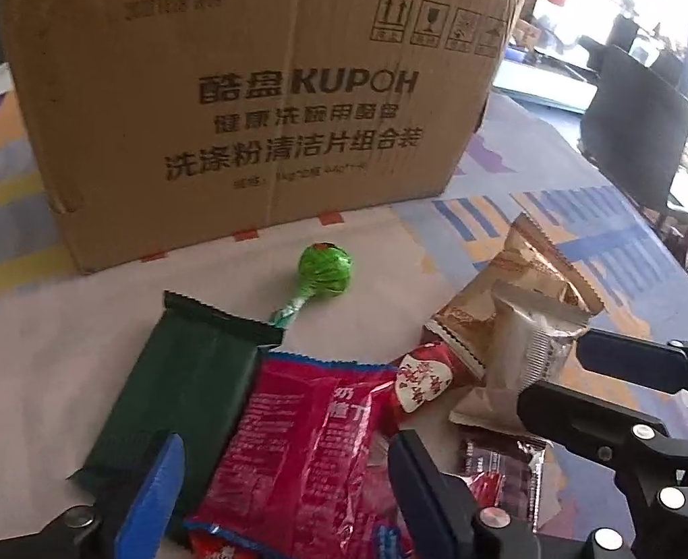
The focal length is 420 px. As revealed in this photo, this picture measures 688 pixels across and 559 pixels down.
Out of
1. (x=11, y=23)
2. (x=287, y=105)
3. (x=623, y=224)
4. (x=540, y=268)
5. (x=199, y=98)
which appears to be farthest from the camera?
(x=623, y=224)

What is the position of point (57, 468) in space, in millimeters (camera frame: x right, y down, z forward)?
(-107, 70, 117)

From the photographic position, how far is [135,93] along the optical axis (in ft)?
0.409

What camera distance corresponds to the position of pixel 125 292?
17.6 centimetres

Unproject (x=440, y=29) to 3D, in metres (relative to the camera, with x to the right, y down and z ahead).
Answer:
(0.047, -0.115, 0.163)

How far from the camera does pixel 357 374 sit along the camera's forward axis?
0.487 ft

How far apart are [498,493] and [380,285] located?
11.4 centimetres

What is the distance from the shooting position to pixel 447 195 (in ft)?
0.913

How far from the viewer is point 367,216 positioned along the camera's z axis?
0.799 feet

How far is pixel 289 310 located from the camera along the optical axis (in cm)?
17.5

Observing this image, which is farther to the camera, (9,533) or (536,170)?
(536,170)

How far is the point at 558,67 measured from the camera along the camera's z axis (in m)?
2.417

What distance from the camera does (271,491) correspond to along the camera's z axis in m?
0.110

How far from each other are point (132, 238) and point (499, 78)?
8.569ft

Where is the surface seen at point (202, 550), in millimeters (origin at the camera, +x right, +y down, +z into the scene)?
(-42, 83, 102)

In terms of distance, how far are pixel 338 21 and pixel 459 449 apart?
17.8 centimetres

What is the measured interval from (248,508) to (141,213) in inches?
5.17

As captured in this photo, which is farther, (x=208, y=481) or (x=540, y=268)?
(x=540, y=268)

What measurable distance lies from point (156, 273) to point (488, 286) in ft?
0.528

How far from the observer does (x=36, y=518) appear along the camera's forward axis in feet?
0.333

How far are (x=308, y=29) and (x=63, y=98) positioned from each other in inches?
3.65

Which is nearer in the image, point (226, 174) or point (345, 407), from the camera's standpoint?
point (345, 407)

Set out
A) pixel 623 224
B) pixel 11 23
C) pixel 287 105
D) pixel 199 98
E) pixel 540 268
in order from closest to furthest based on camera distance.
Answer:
1. pixel 11 23
2. pixel 199 98
3. pixel 287 105
4. pixel 540 268
5. pixel 623 224
